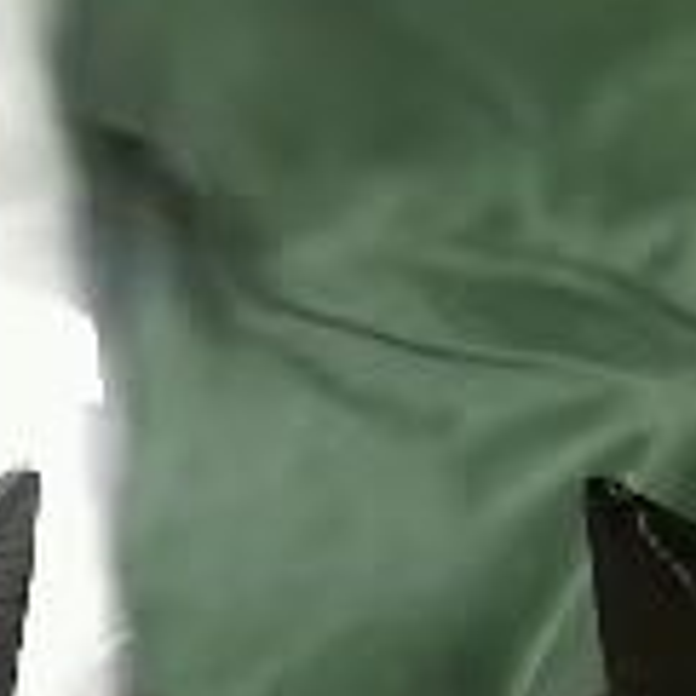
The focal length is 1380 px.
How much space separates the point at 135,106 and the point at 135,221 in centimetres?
1.8

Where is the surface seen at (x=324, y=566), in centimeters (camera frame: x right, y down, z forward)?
(-0.4, 4.0, 25.6)

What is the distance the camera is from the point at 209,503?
0.22 meters

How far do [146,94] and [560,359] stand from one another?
0.11 meters

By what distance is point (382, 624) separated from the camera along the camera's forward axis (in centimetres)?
28.3

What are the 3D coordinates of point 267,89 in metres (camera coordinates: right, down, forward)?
(-0.010, -0.032, 0.171)

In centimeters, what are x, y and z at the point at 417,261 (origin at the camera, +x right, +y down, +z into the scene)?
(1.0, -1.3, 20.9)

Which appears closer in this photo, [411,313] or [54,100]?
[54,100]

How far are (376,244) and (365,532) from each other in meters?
0.07

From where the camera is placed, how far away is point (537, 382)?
24.9 centimetres

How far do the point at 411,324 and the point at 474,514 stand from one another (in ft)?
0.21

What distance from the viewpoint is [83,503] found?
20.8 centimetres

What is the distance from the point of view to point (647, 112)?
21.6cm

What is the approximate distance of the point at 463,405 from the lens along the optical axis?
0.25 meters

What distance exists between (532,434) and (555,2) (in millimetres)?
98

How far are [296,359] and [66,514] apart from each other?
0.137ft

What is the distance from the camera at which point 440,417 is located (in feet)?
0.80

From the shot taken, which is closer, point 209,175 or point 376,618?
point 209,175

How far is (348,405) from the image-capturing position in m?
0.23

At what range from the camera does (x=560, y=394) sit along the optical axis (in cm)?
25.6
